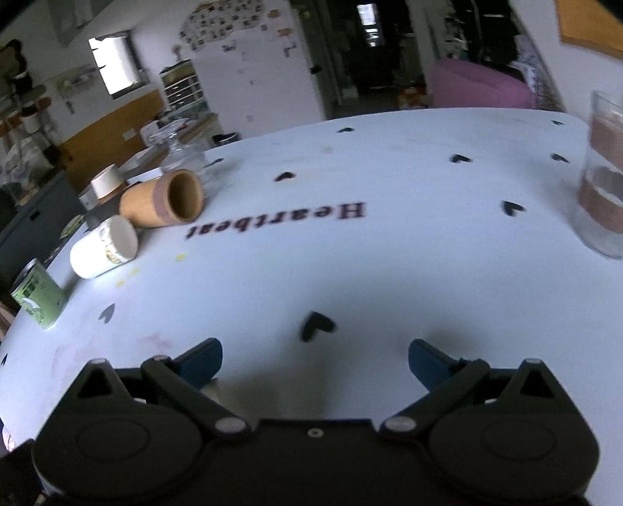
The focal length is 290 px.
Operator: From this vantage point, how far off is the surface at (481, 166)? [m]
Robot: 0.289 m
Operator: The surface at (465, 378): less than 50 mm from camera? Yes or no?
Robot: no
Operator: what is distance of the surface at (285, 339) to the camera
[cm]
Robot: 19.3 cm
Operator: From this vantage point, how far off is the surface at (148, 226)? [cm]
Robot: 35.3 cm
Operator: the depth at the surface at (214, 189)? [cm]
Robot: 40.9 cm
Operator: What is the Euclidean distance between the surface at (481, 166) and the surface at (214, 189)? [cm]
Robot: 37.1 cm
